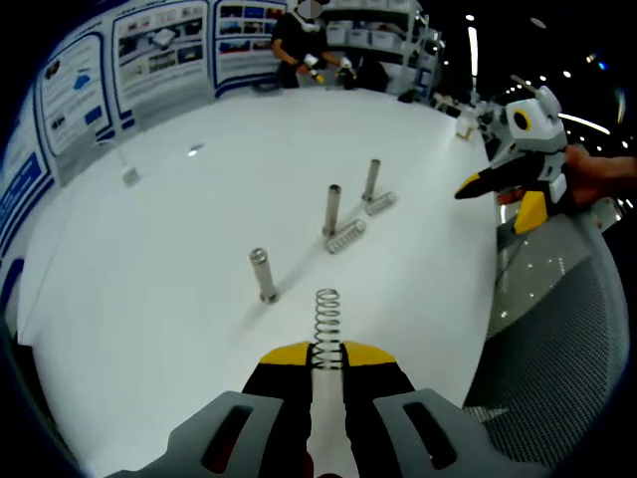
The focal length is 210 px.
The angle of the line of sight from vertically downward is 43°.
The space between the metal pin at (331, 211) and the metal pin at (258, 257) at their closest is 8.2cm.
